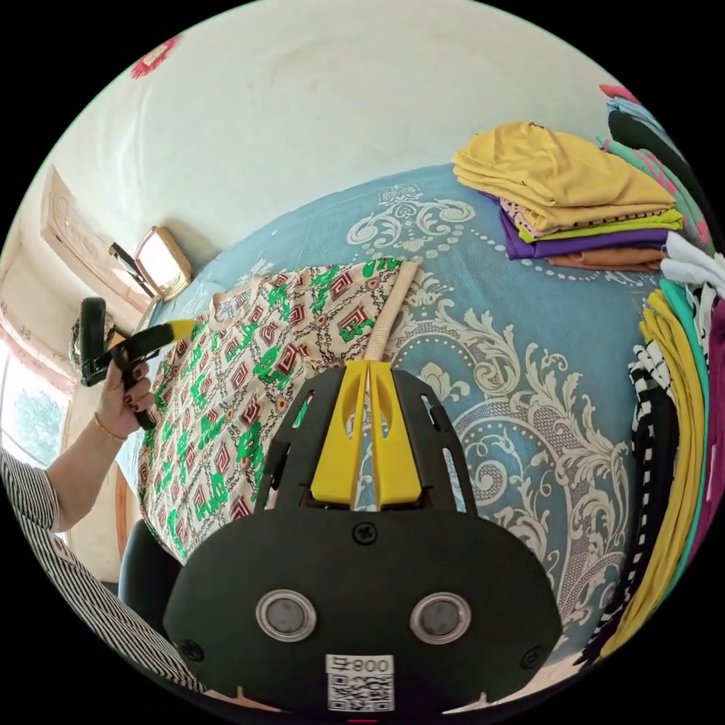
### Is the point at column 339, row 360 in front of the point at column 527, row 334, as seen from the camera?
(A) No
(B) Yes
(A) No

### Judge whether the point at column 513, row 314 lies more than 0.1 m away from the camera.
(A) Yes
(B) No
(A) Yes

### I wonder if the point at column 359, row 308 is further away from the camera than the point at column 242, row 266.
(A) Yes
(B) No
(B) No

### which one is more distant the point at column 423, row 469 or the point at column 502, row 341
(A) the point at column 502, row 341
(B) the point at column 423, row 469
(A) the point at column 502, row 341

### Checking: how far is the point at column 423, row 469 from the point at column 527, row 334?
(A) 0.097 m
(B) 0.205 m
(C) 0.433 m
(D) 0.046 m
(B) 0.205 m

